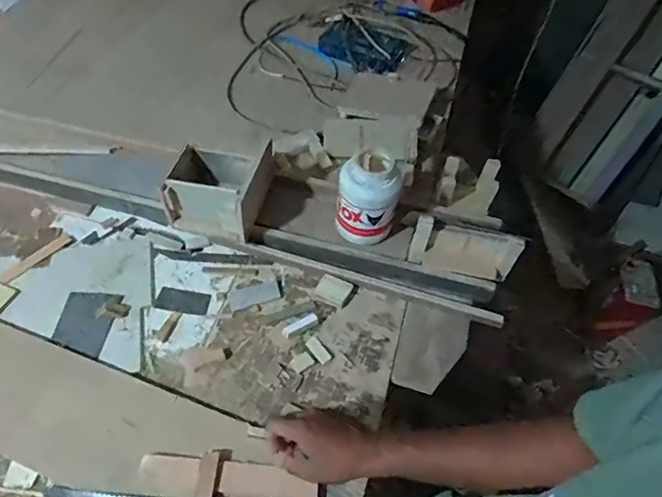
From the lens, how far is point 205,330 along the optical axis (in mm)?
792

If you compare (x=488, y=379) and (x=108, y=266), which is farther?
(x=488, y=379)

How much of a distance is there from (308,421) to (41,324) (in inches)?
18.96

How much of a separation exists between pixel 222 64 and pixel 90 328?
1041mm

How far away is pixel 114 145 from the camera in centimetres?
99.7

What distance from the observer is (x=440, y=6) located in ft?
4.815

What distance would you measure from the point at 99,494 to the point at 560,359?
1520 mm

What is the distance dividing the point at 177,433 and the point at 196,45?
4.098ft

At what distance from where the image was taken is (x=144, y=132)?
181.1 centimetres

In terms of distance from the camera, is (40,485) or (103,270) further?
(103,270)

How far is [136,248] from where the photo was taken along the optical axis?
2.881ft

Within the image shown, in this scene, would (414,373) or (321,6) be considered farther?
(321,6)

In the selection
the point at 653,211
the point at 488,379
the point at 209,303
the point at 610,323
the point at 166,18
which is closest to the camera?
the point at 209,303

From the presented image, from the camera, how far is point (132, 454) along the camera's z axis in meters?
0.655

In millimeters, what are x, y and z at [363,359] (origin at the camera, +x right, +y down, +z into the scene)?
(48, 169, 772)

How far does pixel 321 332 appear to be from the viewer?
796 millimetres

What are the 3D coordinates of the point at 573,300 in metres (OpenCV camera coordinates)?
(0.810, 0.175, 1.740)

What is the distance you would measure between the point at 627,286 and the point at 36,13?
6.928ft

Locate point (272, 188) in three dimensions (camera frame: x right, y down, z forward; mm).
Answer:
(-110, -111, 926)

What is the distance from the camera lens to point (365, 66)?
1.201 metres

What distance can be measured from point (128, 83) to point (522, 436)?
1.641m

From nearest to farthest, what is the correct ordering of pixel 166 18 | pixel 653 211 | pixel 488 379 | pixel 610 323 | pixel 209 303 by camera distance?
pixel 209 303
pixel 488 379
pixel 166 18
pixel 610 323
pixel 653 211

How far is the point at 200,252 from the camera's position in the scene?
88.2 cm
